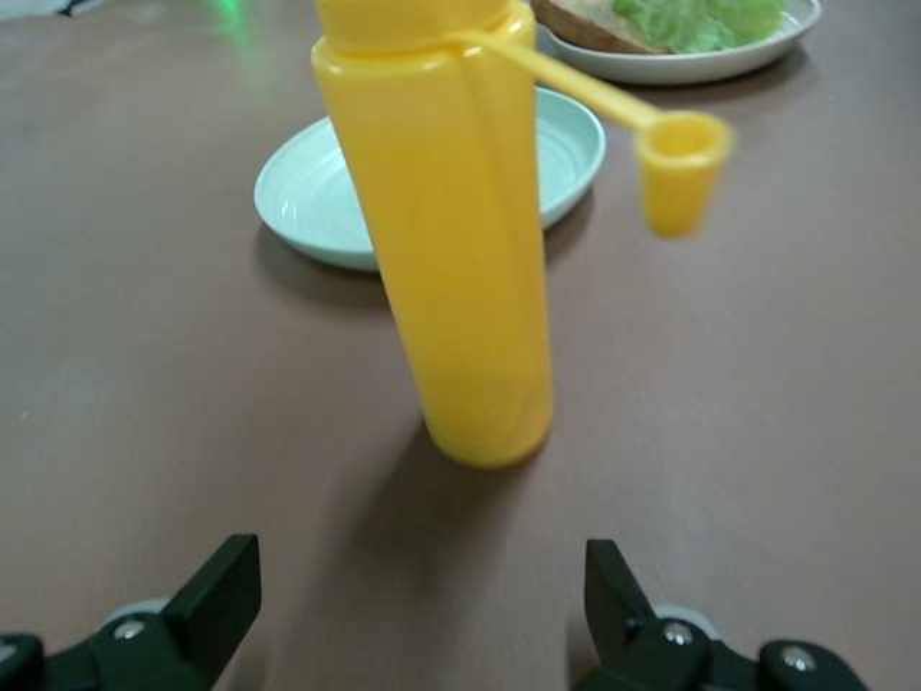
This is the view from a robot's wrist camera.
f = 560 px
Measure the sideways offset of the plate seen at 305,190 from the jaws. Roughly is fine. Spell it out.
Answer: Eight centimetres left.
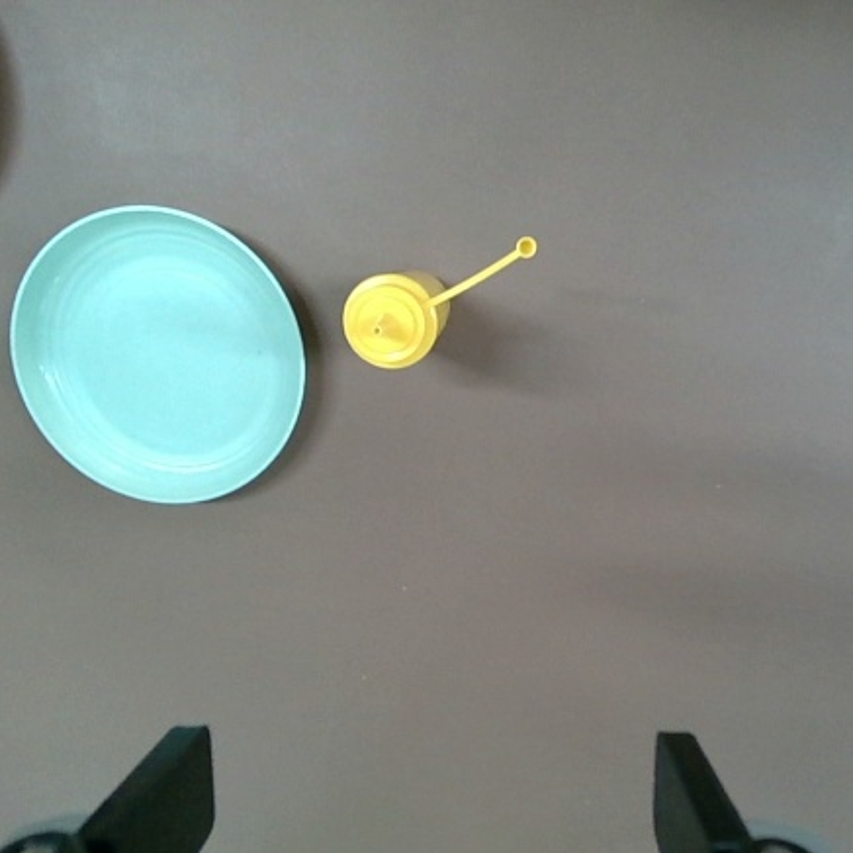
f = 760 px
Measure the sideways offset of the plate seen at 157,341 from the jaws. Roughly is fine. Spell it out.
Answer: Twenty-two centimetres left.
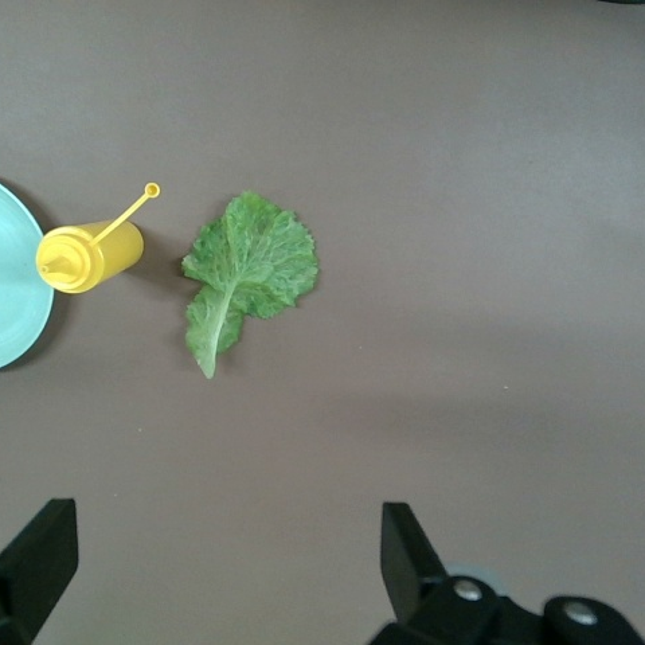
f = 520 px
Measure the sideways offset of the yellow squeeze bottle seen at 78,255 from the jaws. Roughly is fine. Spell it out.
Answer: Twelve centimetres left.
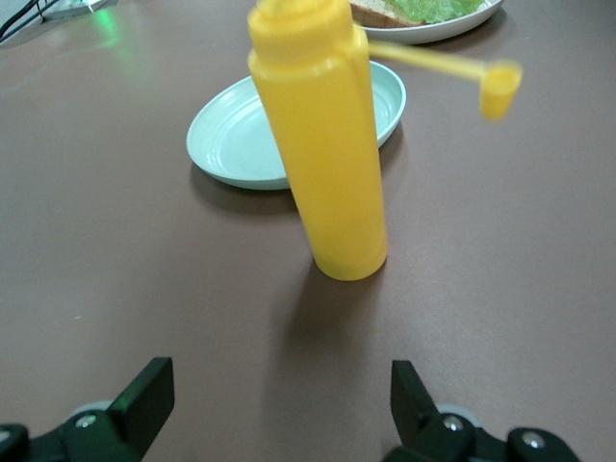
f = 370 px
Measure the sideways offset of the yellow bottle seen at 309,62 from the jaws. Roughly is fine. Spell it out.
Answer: One centimetre right.
